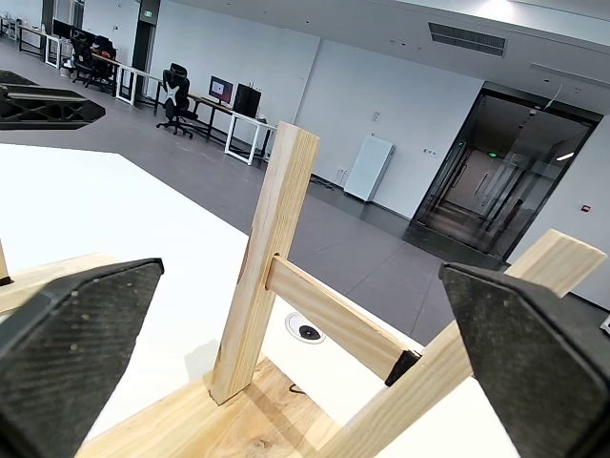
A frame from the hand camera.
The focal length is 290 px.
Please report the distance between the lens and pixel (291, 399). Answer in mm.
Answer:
244mm.
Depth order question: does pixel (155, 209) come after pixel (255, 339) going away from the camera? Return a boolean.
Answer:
True
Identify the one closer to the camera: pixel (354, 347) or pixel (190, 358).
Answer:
Pixel (354, 347).
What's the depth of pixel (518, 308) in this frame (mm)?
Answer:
63mm.
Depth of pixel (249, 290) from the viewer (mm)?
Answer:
207mm.
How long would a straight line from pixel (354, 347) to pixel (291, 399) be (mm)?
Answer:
102mm.
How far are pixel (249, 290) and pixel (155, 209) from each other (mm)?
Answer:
418mm.
